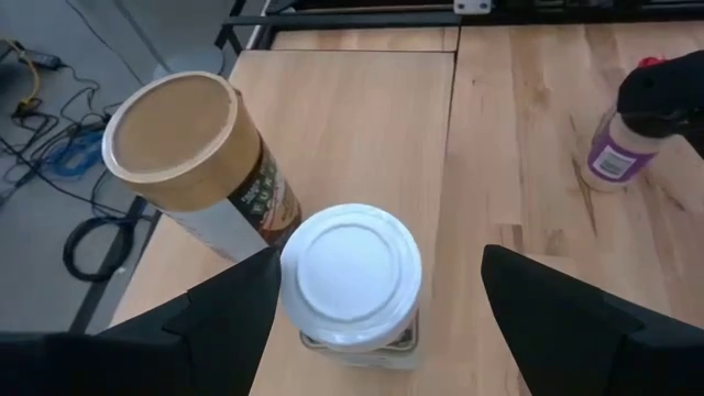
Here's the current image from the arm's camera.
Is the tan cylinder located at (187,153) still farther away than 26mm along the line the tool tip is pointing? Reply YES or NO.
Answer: YES
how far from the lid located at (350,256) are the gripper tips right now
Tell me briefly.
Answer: It measures 12mm.
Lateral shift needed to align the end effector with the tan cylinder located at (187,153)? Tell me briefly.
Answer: My estimate is 79mm to the left.
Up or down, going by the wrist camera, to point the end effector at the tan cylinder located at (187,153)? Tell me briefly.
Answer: Shift up, then it points at the tan cylinder located at (187,153).
